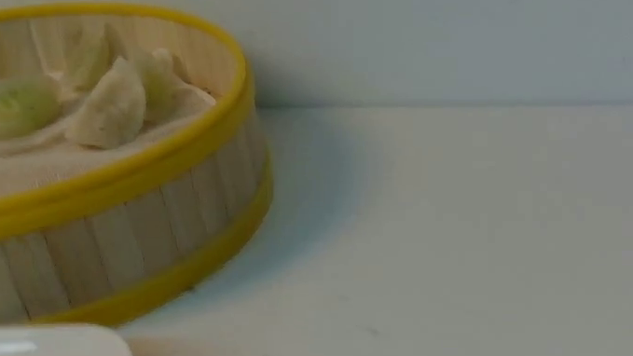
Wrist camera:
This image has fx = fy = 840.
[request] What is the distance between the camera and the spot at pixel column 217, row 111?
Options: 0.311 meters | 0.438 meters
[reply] 0.438 meters
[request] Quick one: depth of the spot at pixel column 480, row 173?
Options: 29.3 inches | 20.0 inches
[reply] 20.0 inches
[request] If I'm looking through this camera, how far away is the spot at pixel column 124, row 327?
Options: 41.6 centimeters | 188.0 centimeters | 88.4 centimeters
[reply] 41.6 centimeters
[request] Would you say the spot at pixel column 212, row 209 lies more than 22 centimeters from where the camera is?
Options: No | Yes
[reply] Yes
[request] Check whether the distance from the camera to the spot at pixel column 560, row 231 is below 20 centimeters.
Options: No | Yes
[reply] No
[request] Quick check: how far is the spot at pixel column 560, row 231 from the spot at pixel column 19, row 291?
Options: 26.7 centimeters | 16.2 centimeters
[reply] 26.7 centimeters
